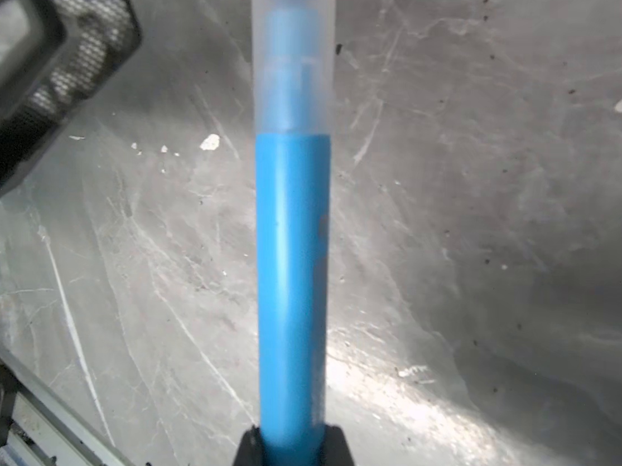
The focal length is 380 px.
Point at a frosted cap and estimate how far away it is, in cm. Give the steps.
Pixel: (294, 27)
Endpoints: (253, 22), (333, 22)
Size in the image = 333 - 253 = 80 px
Physical size ≈ 1.4 cm
Depth = focal length × physical size / size in the image = 380 × 1.4 / 80 = 6.7 cm
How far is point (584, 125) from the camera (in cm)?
12.9
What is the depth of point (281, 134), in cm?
6.5
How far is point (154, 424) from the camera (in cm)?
22.4
